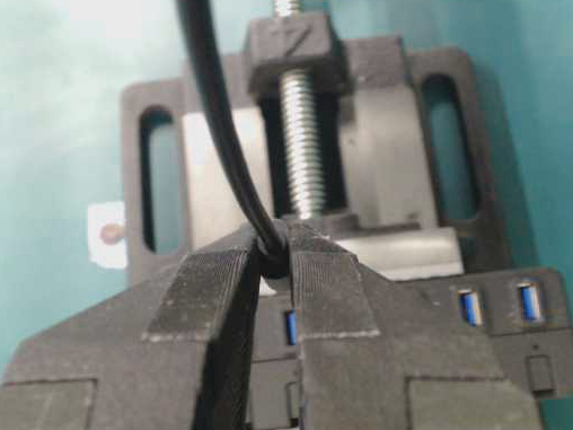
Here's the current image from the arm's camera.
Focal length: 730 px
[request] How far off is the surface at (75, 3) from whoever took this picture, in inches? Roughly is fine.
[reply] 14in
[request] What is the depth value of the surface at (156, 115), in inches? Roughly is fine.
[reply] 13in
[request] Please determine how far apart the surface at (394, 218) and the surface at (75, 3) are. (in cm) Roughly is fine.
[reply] 19cm
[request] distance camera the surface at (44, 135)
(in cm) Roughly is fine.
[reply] 34cm
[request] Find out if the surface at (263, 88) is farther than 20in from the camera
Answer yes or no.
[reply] No
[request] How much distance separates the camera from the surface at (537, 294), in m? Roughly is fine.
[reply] 0.25m
